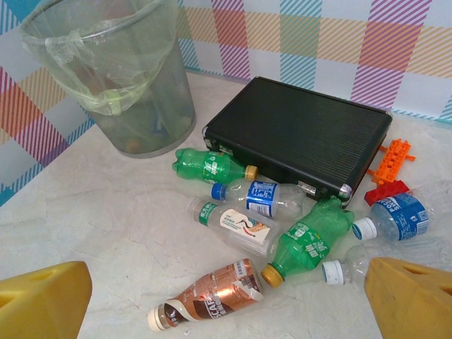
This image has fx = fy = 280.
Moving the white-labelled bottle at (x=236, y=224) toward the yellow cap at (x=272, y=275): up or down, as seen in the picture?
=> down
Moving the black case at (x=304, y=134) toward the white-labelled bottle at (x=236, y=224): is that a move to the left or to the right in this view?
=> left
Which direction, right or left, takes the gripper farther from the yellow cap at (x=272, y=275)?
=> left
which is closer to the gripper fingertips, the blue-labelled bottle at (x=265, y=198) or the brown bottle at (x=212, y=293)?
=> brown bottle
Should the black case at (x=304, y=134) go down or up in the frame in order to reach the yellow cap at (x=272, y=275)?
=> down
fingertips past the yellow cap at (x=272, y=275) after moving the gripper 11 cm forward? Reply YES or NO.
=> NO.
